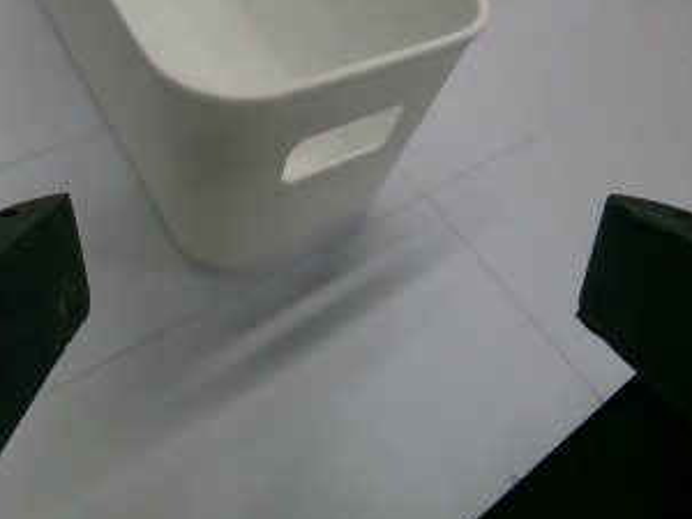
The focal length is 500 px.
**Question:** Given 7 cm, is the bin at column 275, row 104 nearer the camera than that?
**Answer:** no

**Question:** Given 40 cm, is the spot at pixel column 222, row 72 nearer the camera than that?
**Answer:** yes

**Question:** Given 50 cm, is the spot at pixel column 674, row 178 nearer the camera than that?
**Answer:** yes

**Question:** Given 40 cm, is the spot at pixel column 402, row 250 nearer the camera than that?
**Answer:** yes

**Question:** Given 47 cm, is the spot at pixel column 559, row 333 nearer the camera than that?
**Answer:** yes

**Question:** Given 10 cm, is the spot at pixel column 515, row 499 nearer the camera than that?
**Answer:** no

